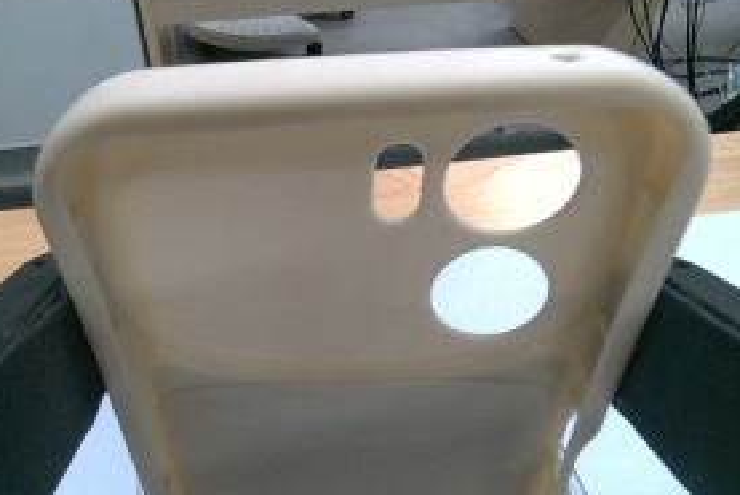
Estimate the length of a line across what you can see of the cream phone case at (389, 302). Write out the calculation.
Actual size: about 7.9 cm
Edge pixels: (76, 302), (650, 302)
Size in pixels = 650 - 76 = 574 px
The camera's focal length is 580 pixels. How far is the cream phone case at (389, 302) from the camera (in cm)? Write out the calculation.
Distance = focal length * actual size / size in pixels = 580 * 7.9 / 574 = 8.0 cm
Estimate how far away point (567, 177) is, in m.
0.369
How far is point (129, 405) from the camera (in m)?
0.089
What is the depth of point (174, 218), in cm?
7.6
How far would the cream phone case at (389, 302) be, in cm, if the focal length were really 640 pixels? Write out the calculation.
Distance = focal length * actual size / size in pixels = 640 * 7.9 / 574 = 8.8 cm
